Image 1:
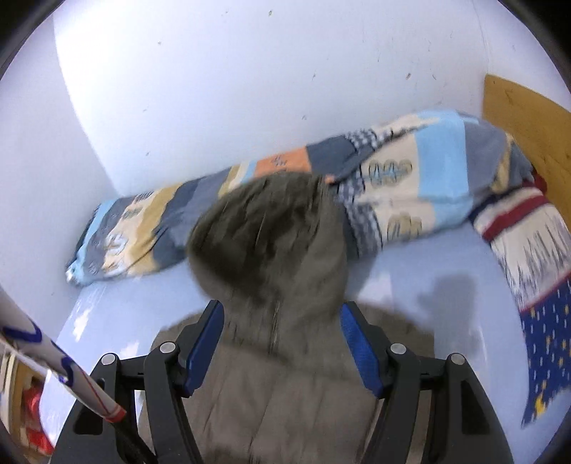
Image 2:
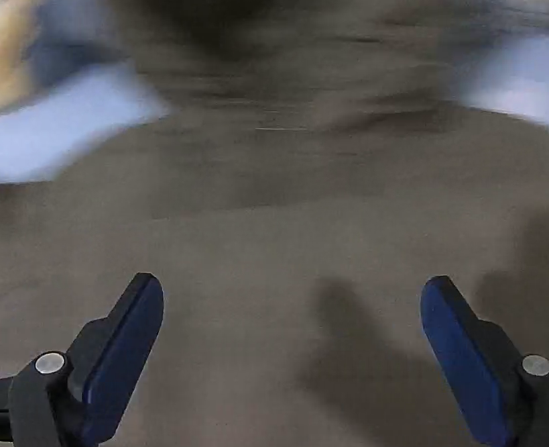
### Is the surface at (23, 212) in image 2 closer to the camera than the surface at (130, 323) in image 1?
yes

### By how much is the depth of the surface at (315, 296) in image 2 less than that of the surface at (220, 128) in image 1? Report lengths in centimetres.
53.7 cm

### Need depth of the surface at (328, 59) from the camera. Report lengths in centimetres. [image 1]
approximately 53.6 cm

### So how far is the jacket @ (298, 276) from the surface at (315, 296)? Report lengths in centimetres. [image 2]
approximately 1.6 cm

